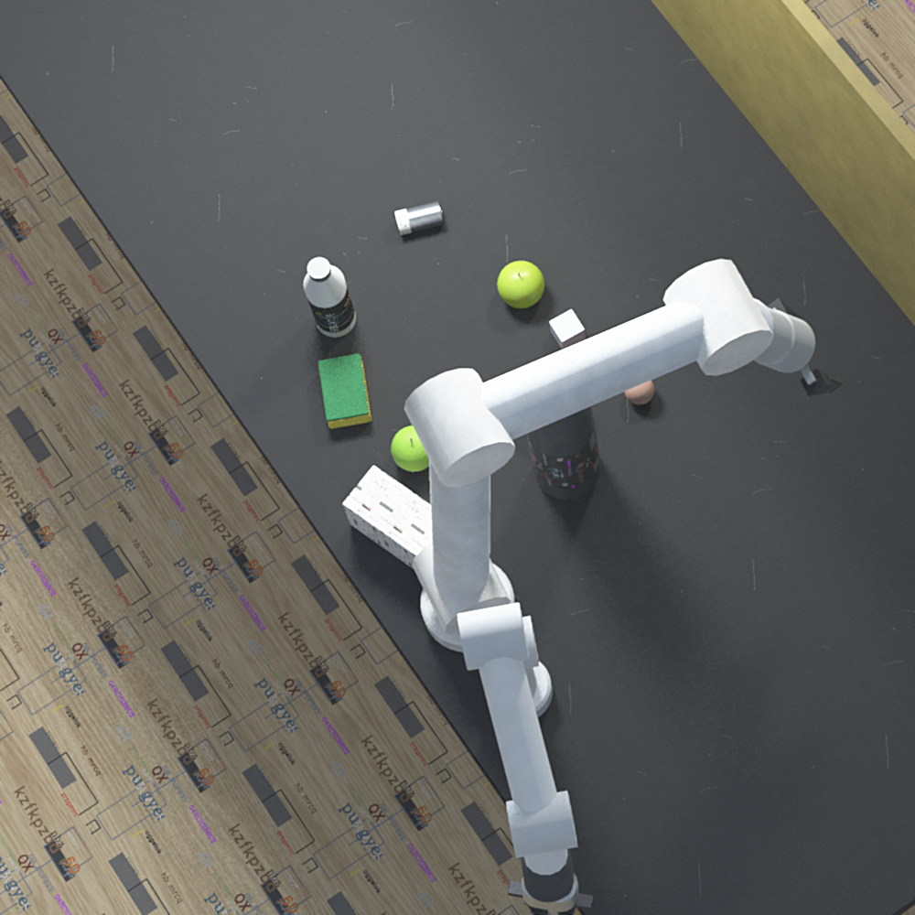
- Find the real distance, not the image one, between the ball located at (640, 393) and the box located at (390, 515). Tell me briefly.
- About 0.37 metres, straight-line.
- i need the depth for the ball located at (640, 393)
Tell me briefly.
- 4.05 metres from the camera.
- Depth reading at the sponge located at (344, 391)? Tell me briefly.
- Maybe 4.10 metres.
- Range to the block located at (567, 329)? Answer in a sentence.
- Its depth is about 4.10 metres.
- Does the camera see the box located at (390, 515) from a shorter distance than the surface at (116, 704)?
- Yes
